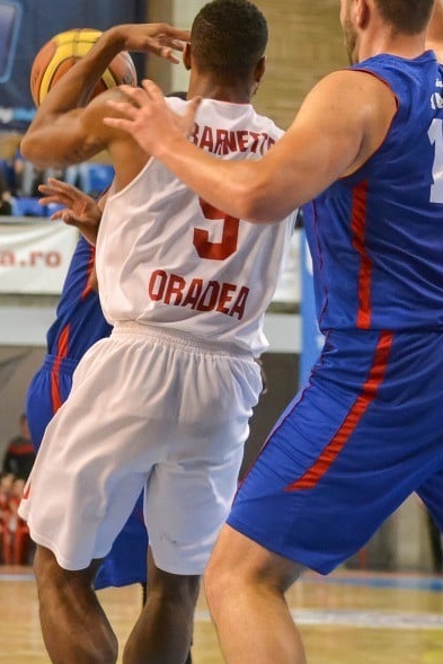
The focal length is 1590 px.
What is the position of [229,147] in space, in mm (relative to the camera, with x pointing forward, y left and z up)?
(4309, -21, 501)

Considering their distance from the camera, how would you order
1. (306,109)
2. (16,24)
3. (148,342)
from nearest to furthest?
(306,109), (148,342), (16,24)

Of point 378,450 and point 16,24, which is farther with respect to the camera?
point 16,24

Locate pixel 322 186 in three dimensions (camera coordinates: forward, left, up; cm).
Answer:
(357, -23, 33)

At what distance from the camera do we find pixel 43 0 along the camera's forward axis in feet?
65.7

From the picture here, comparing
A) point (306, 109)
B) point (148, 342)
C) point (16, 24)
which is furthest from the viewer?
point (16, 24)

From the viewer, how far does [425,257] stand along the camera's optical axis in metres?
3.87

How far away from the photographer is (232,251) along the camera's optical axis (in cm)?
432

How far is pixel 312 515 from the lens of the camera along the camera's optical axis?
3.71 metres

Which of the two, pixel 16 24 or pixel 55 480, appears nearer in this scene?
pixel 55 480

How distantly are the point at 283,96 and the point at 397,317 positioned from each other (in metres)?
17.6

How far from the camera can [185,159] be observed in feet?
12.1

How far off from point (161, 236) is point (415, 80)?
0.84 meters

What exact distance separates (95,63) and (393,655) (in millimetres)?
6087

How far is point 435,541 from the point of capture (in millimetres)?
19645

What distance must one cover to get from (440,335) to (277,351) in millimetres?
15906

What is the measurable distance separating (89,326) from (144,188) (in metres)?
1.13

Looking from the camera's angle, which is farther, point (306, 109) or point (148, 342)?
point (148, 342)

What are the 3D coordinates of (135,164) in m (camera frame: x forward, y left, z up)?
(4.30, 0.23, 0.46)

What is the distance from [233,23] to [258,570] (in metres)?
1.51

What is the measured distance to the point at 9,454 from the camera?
61.7ft

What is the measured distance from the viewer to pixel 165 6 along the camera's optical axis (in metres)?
20.2

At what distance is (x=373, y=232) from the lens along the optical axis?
3.85 metres
